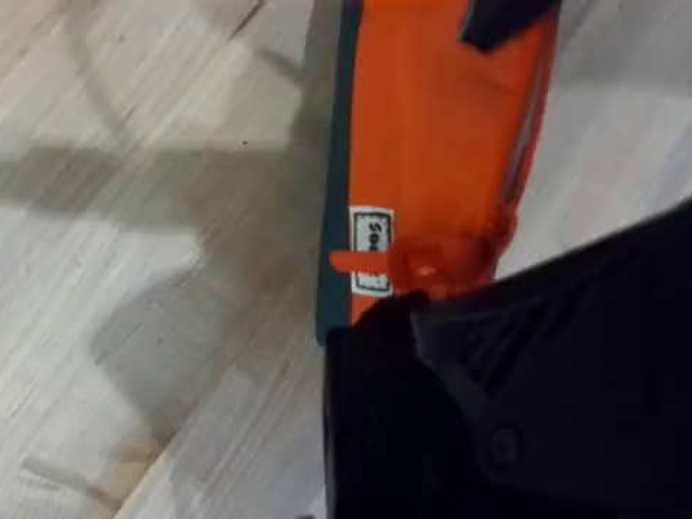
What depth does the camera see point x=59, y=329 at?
approximately 21.6 cm

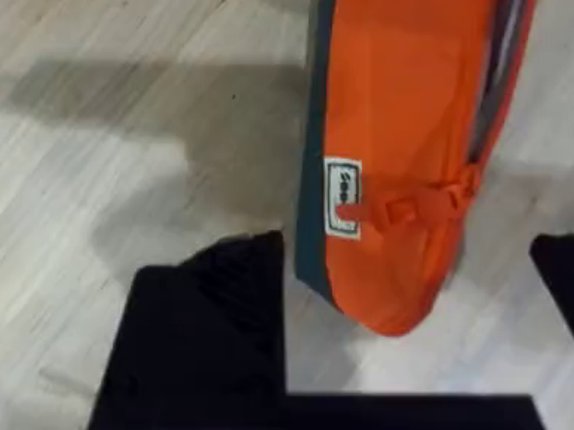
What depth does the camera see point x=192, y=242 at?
approximately 27.8 cm

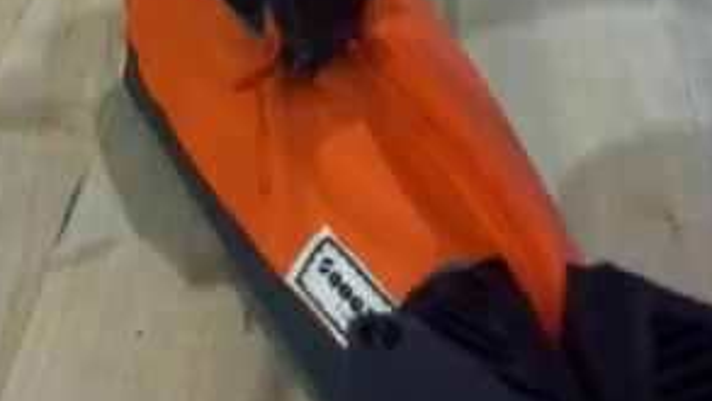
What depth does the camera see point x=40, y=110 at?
approximately 32.9 cm

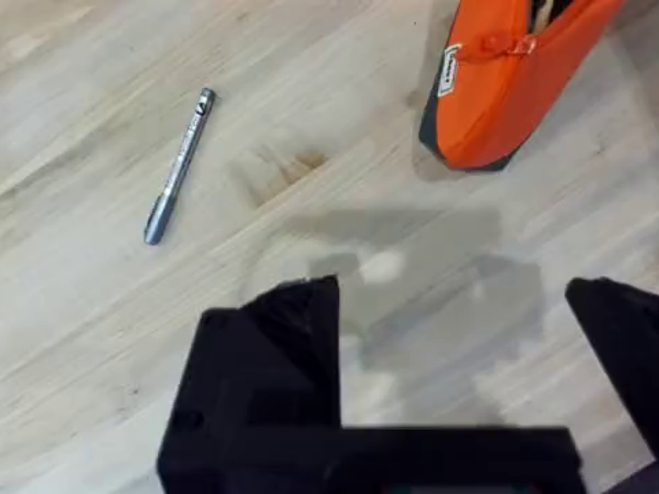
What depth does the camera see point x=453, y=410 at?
approximately 41.8 cm

